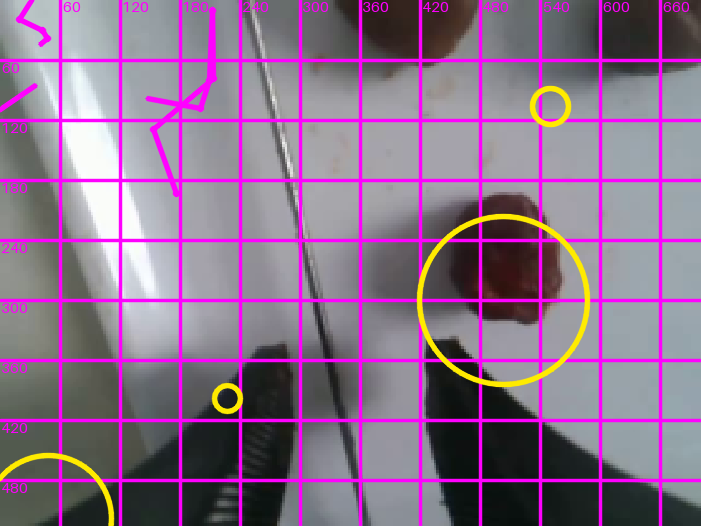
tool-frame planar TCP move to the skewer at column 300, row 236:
0.01 m left, then 0.03 m up
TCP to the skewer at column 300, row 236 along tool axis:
0.02 m
